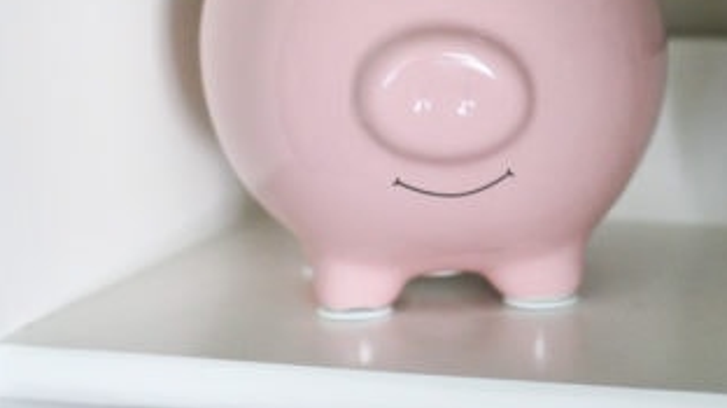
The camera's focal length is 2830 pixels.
Give your best guess for how wide the piggy bank snout is. Report lengths in centimeters. Roughly is fine. Digits only.
Answer: 6
Quick one: depth of the piggy bank snout? Report lengths in centimeters. Roughly is fine. Digits only.
Answer: 97
Camera distance of the pink piggy bank? Report lengths in centimeters. Roughly is fine. Digits only.
Answer: 97
